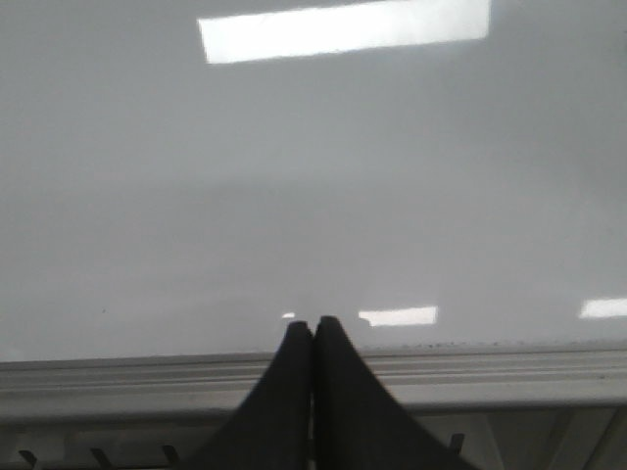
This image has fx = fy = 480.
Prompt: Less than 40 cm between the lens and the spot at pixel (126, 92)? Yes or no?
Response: Yes

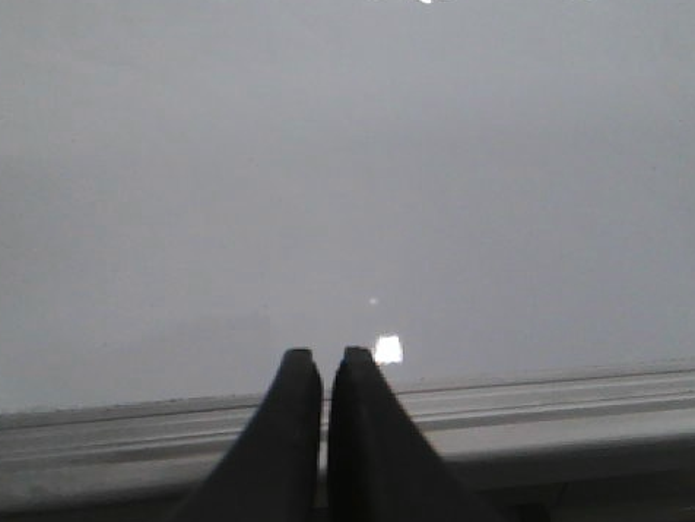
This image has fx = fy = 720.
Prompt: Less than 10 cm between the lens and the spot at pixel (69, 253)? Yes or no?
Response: No

